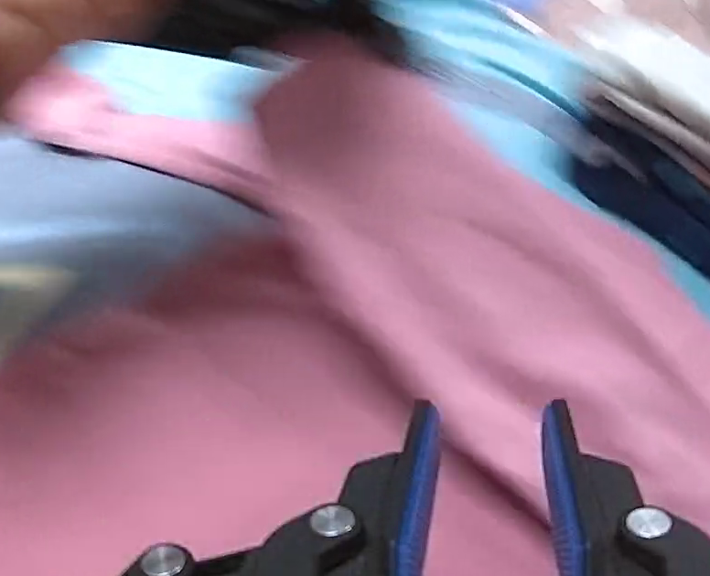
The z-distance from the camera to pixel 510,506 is 18.5 cm.
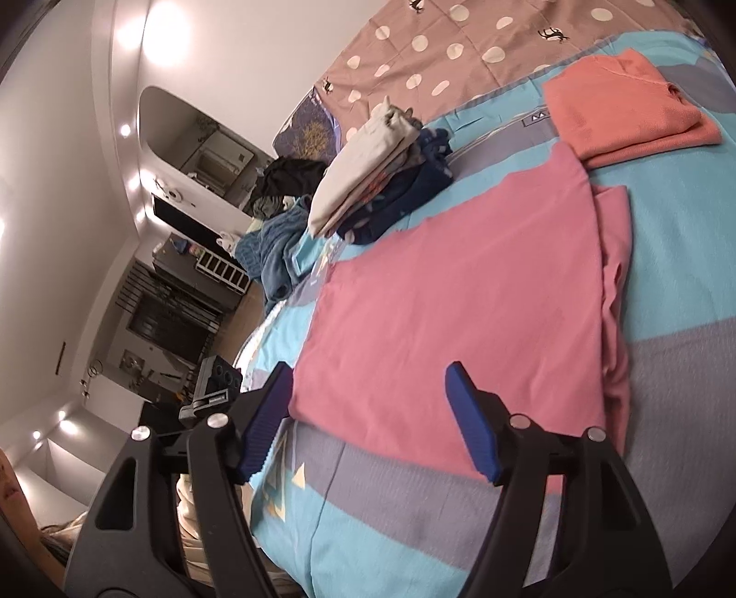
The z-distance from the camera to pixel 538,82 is 41.8 cm.
